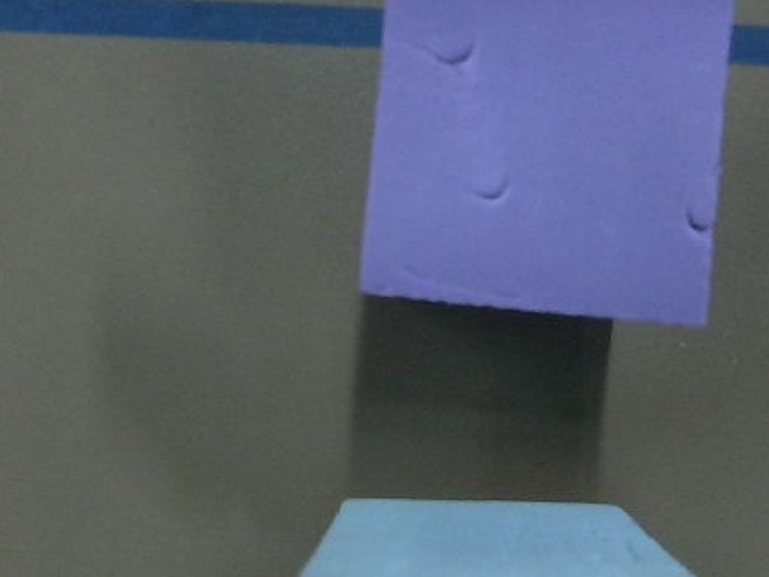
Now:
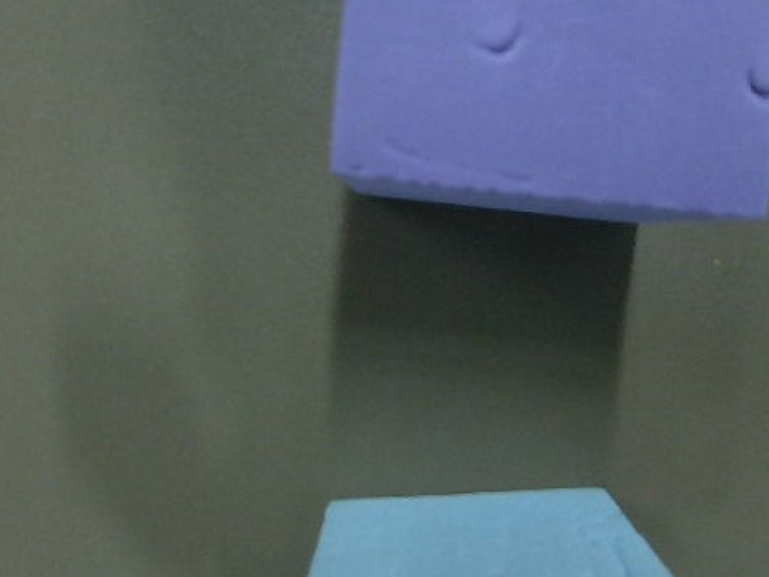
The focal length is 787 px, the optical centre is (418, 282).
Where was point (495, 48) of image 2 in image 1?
[488, 195]
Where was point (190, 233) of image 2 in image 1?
[231, 322]
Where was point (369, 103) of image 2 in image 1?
[390, 238]
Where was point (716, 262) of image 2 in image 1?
[681, 345]
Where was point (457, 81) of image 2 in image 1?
[459, 221]
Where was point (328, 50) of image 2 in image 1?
[349, 168]
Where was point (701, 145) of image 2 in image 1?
[651, 270]
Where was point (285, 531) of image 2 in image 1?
out of view
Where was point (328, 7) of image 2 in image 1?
[350, 133]
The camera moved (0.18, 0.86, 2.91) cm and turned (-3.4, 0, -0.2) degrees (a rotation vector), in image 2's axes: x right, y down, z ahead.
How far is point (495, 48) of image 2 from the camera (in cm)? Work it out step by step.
In image 1: (488, 195)
Lens distortion: small
With the camera's turn undone = (488, 195) rotated by (3.4, 0, 0.2) degrees = (489, 148)
Disparity in y = 148 - 48 = 100 px
Pixels from centre = 148 - 282 = -134 px
Depth = (focal length * move down - pixels from centre * move ahead) / disparity = (787 * 0.86 - (-134) * 2.91) / 100 = (676.82 - (-389.94)) / 100 = 1066.76 / 100 = 10.7 cm
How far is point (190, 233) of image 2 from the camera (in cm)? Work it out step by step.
In image 1: (231, 322)
Lens distortion: small
With the camera's turn undone = (231, 322) rotated by (3.4, 0, 0.2) degrees = (231, 275)
Disparity in y = 275 - 233 = 42 px
Pixels from centre = 275 - 282 = -7 px
Depth = (focal length * move down - pixels from centre * move ahead) / disparity = (787 * 0.86 - (-7) * 2.91) / 42 = (676.82 - (-20.37)) / 42 = 697.19 / 42 = 16.6 cm
